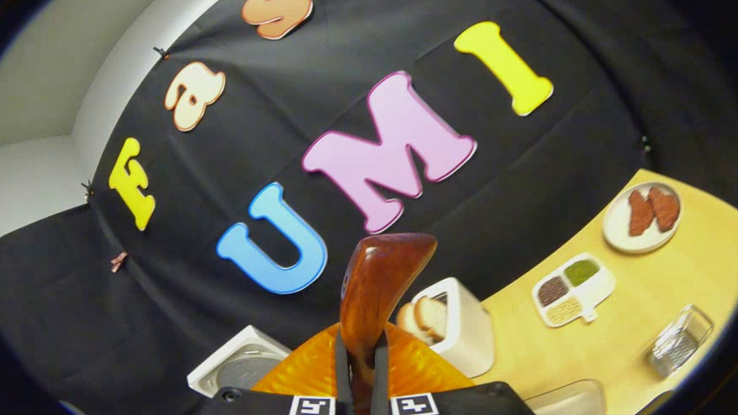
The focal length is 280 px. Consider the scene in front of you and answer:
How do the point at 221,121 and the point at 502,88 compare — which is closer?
the point at 502,88

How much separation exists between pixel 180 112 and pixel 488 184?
960 mm

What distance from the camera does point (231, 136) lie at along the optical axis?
2.192 ft

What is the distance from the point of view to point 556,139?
1.884 ft

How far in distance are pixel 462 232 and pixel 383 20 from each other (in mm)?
670

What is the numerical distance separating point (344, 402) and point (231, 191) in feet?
2.494

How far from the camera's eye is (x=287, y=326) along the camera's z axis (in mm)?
790

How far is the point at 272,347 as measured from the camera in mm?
391

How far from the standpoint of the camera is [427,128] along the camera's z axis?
610 millimetres

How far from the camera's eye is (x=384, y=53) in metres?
0.571

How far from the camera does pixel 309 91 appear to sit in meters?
0.614

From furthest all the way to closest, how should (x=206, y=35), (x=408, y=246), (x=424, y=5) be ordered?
(x=206, y=35) → (x=424, y=5) → (x=408, y=246)

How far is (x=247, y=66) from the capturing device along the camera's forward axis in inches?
23.94

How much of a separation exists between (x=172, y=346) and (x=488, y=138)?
4.498 ft

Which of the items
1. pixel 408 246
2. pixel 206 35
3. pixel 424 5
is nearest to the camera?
pixel 408 246

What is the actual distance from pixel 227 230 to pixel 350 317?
77.6cm

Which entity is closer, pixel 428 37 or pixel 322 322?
pixel 428 37

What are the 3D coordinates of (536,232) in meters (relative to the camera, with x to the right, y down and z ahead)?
(0.468, 0.080, 0.642)

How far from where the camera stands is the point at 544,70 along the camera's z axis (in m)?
0.527

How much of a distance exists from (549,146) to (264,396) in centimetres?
77.4

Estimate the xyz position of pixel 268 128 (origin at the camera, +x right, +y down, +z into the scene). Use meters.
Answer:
(-0.267, -0.239, 0.654)

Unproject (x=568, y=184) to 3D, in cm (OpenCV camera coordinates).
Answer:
(56.1, -7.0, 59.9)

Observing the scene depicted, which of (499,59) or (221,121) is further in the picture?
(221,121)
